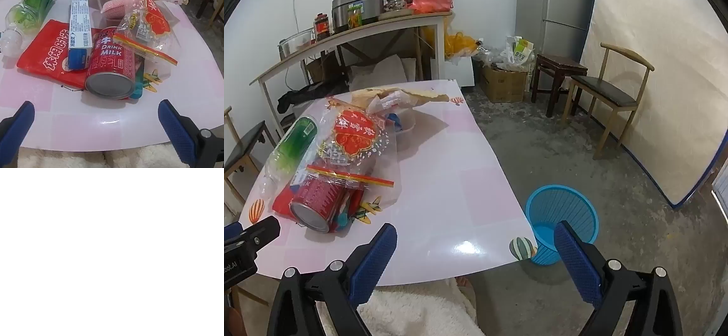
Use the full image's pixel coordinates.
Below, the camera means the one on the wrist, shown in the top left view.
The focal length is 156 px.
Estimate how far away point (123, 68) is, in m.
0.181
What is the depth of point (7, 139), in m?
0.067
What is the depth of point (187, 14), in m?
1.276
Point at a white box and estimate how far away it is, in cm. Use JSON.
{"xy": [79, 25], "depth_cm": 23.9}
